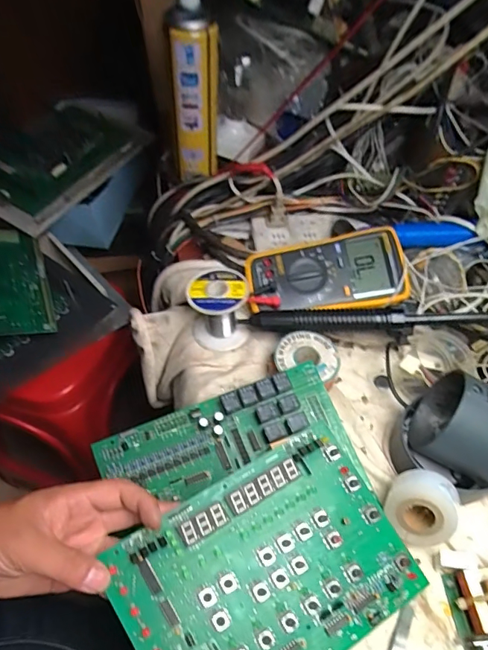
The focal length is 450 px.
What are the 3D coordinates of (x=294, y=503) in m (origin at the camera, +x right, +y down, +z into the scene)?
(0.041, 0.149, 0.341)

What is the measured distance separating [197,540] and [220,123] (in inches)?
25.11

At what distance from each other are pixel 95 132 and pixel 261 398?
0.68 metres

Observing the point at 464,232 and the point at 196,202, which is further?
the point at 196,202

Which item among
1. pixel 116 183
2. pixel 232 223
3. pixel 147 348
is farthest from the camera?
pixel 116 183

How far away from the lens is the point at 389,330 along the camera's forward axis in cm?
48.3

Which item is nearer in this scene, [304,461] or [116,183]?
[304,461]

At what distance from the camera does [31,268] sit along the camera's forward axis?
696 mm

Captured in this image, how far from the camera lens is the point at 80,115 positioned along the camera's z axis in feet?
2.98

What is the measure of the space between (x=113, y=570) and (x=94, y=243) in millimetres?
662

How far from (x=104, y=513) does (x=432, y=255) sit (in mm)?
480

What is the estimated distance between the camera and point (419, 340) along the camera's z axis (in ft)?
1.66

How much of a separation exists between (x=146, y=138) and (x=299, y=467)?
0.73m

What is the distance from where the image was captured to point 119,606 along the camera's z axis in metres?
0.28

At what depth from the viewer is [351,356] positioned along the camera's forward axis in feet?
1.68

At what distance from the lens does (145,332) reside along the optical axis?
0.52 metres

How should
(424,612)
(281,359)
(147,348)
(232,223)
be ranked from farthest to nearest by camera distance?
(232,223)
(147,348)
(281,359)
(424,612)

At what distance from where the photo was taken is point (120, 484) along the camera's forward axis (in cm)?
32.0

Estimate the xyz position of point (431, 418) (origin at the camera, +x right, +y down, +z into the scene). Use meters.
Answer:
(0.186, 0.097, 0.433)

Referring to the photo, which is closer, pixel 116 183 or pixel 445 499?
pixel 445 499

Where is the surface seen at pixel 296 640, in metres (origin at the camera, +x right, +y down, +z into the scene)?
(0.040, 0.238, 0.294)

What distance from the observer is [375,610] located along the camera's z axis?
0.31 m

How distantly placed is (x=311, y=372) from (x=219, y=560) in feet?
0.66
